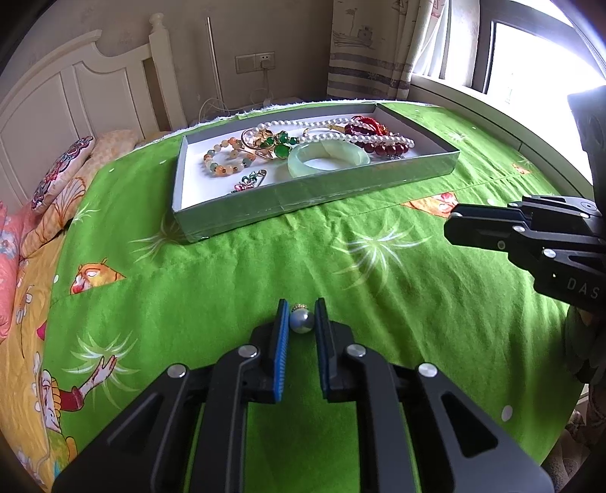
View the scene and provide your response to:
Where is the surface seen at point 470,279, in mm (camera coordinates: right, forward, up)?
(123, 137, -22)

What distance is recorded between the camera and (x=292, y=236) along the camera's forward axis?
0.545 feet

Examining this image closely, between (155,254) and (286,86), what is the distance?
1.050 metres

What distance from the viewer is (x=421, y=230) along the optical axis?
16.8 cm

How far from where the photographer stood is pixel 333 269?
0.487ft

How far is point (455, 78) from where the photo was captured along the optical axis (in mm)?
562

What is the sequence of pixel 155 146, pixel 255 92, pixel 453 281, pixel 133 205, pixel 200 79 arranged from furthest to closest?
pixel 255 92, pixel 200 79, pixel 155 146, pixel 133 205, pixel 453 281

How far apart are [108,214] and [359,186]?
0.275 meters

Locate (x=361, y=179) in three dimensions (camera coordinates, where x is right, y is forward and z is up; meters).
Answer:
(0.049, 0.183, 0.058)

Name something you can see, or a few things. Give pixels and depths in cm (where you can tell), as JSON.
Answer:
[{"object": "pastel bead bracelet", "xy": [224, 160]}, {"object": "window ledge", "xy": [492, 110]}, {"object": "brooch", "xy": [250, 180], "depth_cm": 20.0}, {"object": "pearl earring", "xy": [302, 321], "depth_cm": 11.8}, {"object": "green bedspread", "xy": [227, 273], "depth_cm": 14.8}, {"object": "grey jewelry tray", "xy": [313, 197], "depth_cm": 17.9}]

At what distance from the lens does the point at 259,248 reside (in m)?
0.161

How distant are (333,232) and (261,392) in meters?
0.123

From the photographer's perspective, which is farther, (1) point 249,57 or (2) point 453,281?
(1) point 249,57

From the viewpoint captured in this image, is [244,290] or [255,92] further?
[255,92]

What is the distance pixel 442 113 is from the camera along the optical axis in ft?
1.341

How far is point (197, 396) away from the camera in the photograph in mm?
65

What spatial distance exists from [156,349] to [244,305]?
65 millimetres

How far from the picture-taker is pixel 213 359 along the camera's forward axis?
11.3cm
